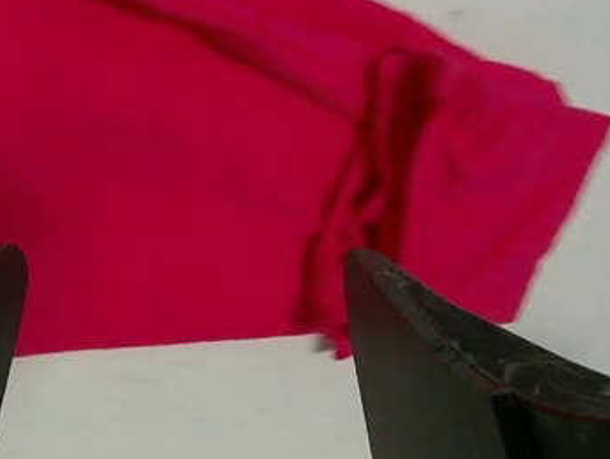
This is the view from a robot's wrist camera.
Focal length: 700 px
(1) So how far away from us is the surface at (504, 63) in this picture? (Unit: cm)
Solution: 42.6
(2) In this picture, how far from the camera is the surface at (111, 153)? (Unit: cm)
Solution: 24.7
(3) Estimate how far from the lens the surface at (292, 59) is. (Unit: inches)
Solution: 11.4
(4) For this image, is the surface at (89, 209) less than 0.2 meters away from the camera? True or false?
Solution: False.
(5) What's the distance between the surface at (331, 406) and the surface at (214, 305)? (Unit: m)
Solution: 0.132
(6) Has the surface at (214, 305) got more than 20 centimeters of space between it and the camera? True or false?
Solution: True.
